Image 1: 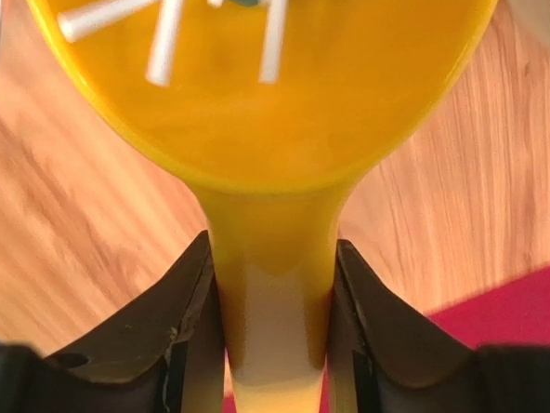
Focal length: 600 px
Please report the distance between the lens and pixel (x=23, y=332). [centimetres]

about 28.2cm

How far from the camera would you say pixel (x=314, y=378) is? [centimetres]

about 12.0cm

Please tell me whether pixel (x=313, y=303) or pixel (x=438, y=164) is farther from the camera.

pixel (x=438, y=164)

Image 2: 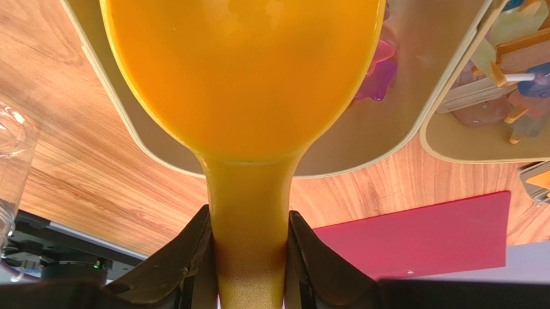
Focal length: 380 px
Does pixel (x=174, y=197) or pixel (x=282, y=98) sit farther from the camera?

pixel (x=174, y=197)

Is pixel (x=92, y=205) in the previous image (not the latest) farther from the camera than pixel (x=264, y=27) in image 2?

yep

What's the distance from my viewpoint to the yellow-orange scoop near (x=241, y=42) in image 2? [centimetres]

about 8.3cm

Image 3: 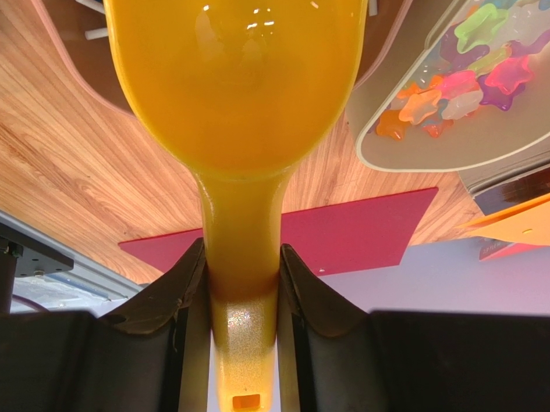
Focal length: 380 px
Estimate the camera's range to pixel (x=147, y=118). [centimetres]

about 8.4cm

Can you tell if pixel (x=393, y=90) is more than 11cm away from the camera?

yep

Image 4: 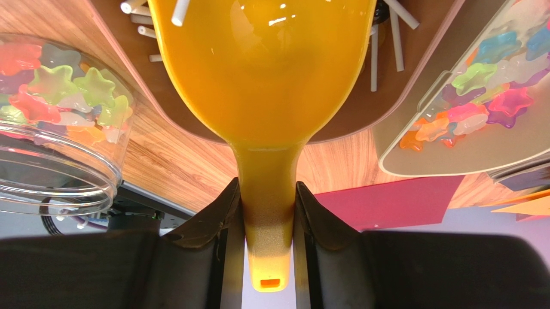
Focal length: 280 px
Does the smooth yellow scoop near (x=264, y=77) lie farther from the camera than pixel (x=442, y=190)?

nope

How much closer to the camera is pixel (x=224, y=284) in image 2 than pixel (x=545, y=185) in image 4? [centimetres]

20.1cm

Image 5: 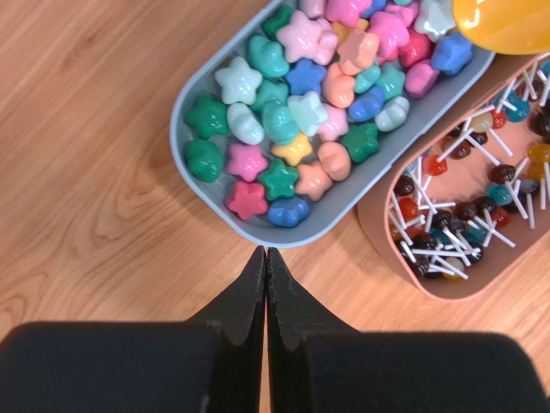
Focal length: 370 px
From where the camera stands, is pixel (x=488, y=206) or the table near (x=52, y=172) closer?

the table near (x=52, y=172)

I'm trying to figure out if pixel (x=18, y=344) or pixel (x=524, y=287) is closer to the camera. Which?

pixel (x=18, y=344)

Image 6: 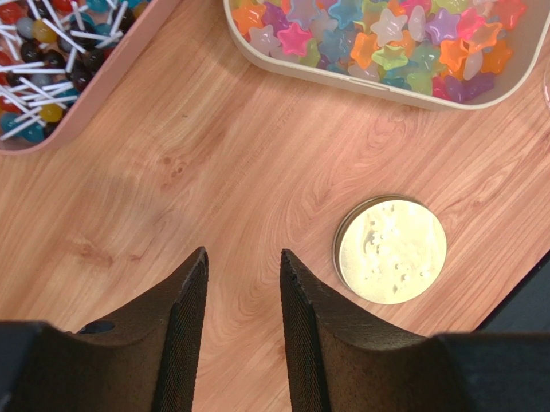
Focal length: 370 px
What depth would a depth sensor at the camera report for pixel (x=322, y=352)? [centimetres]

about 6.3cm

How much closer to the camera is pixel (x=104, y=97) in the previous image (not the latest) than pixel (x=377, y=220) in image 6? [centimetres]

7.8cm

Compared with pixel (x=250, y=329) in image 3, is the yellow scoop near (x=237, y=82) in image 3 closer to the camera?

yep

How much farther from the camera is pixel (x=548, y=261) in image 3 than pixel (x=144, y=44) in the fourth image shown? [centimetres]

47.5cm

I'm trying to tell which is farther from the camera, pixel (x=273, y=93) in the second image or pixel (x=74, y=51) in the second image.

pixel (x=74, y=51) in the second image

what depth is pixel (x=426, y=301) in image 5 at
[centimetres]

about 27.7cm

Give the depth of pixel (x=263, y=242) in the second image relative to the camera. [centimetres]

about 10.5cm

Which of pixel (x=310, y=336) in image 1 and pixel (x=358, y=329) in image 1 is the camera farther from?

pixel (x=310, y=336) in image 1

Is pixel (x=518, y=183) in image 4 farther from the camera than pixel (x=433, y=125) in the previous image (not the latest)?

yep

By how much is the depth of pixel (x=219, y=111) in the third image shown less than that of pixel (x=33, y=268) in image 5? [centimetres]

12.1cm

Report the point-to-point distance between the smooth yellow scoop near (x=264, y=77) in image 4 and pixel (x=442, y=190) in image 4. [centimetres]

about 37.2cm

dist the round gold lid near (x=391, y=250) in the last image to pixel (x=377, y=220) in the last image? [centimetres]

about 2.6cm

